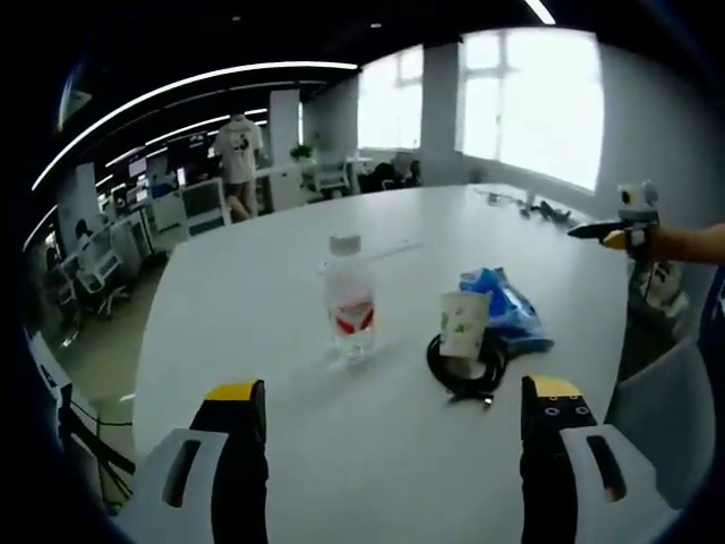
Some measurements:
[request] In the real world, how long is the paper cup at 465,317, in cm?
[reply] 8.1cm
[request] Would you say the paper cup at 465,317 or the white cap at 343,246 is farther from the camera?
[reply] the paper cup
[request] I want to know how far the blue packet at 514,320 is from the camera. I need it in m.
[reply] 0.324m
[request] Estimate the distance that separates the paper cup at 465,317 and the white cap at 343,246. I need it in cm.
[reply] 16.9cm
